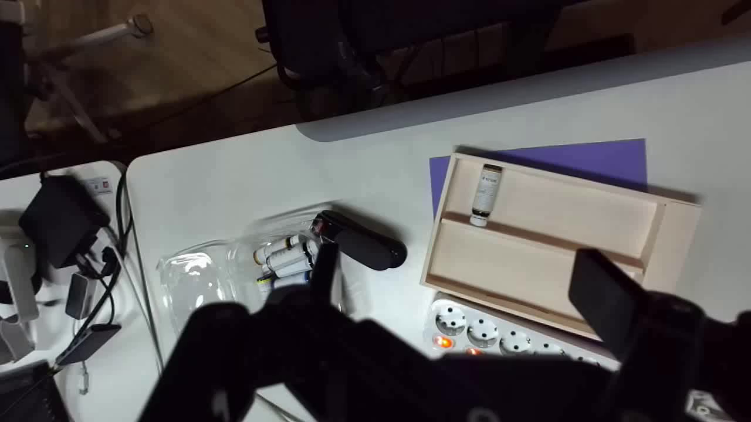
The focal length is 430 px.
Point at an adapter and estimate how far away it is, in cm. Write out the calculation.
Position in the image: (61, 221)
Endpoints: (36, 195), (90, 247)
Size in pixels = √((90 − 36)² + (247 − 195)²) = 75 px
Actual size ≈ 12.3 cm
Depth = focal length × actual size / size in pixels = 430 × 12.3 / 75 = 70.5 cm
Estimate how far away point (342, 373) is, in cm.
9.2
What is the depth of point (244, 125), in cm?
152.6
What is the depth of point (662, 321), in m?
0.106
